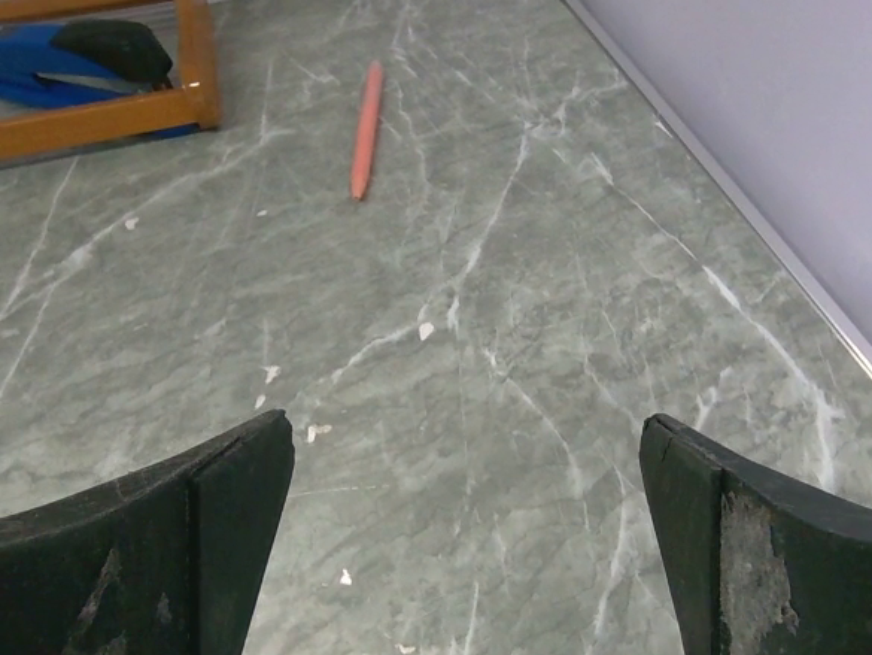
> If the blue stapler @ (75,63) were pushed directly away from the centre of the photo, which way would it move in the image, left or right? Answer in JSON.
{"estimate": "left"}
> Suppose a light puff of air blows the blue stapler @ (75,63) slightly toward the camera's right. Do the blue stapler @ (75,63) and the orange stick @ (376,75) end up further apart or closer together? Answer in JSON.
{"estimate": "closer together"}
